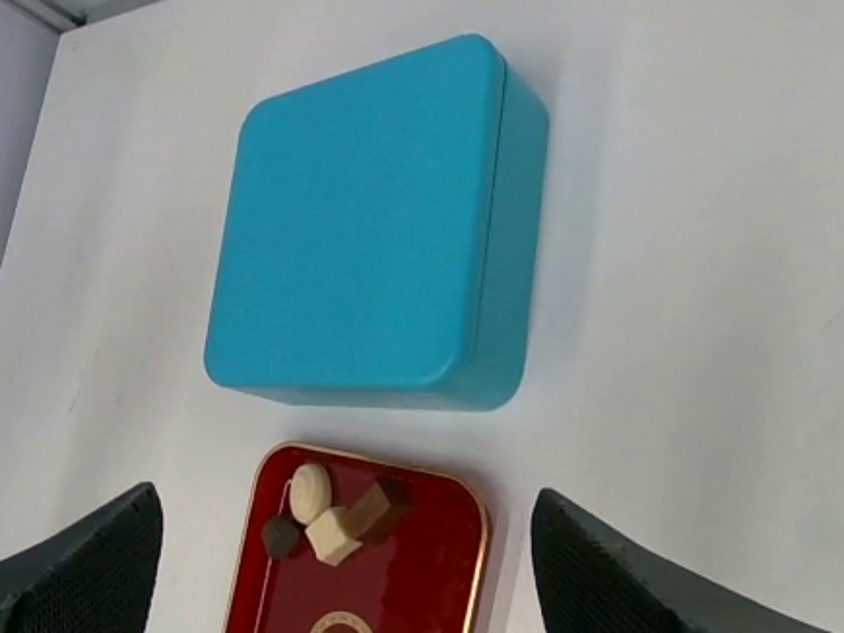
The left-right offset of the teal box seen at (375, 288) with respect to the end effector is 1.1 centimeters to the right.
To center on the red tray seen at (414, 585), the arm must translate right.
In the gripper's forward direction, the gap from the tips to the teal box measures 22.1 centimeters.
